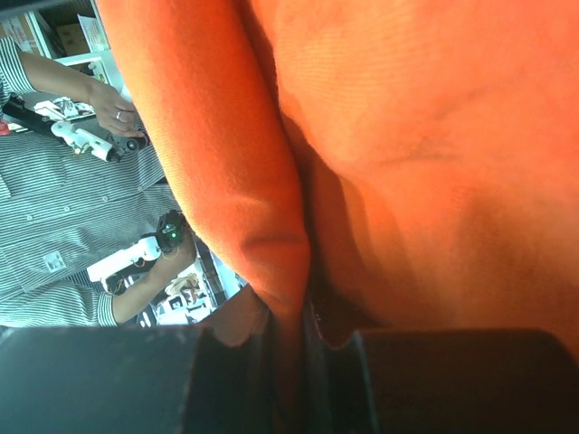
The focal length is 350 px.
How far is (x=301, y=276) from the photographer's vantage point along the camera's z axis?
10.4 cm

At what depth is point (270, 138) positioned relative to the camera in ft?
0.330

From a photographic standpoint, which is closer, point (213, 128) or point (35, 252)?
point (213, 128)

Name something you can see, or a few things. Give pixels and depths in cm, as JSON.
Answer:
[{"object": "t-shirt", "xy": [244, 181], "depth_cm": 9.6}]

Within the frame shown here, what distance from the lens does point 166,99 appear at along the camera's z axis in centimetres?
9.5

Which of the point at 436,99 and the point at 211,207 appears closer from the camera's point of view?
the point at 436,99

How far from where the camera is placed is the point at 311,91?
87mm

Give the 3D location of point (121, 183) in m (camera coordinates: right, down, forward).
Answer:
(-0.410, -0.090, 0.858)

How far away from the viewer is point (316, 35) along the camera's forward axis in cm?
7.9

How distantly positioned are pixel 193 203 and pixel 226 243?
15 millimetres

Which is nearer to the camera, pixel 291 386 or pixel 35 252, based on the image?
pixel 291 386

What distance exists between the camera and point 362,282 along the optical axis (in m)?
0.100

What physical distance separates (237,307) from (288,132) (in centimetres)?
5.3

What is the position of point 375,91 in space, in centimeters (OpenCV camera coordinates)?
(1.7, -2.6, 7.0)

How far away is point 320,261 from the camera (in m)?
0.112

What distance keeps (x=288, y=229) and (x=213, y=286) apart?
2.543 feet

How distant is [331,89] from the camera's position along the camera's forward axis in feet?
0.264

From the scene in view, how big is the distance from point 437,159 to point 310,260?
2.23 inches
